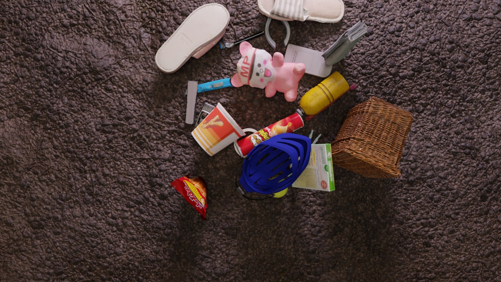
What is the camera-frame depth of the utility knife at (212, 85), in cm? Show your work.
Edges: (197, 88), (230, 82)
True size parallel to the image plane ≈ 10.6 cm
Size in pixels = √((230 - 197)² + (88 - 82)²) = 34 px
Focal length ≈ 360 px
Depth = focal length · true size / size in pixels = 360 · 10.6 / 34 = 112.2 cm
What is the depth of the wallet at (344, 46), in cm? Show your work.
Edges: (325, 63), (365, 24)
True size parallel to the image plane ≈ 16.3 cm
Size in pixels = √((365 - 325)² + (63 - 24)²) = 56 px
Depth = focal length · true size / size in pixels = 360 · 16.3 / 56 = 104.8 cm
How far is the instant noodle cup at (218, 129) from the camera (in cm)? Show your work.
Edges: (200, 146), (233, 118)
True size parallel to the image plane ≈ 12.9 cm
Size in pixels = √((233 - 200)² + (146 - 118)²) = 43 px
Depth = focal length · true size / size in pixels = 360 · 12.9 / 43 = 108.0 cm
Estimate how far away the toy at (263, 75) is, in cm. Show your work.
Edges: (236, 64), (298, 84)
True size parallel to the image plane ≈ 19.7 cm
Size in pixels = √((298 - 236)² + (84 - 64)²) = 65 px
Depth = focal length · true size / size in pixels = 360 · 19.7 / 65 = 109.1 cm
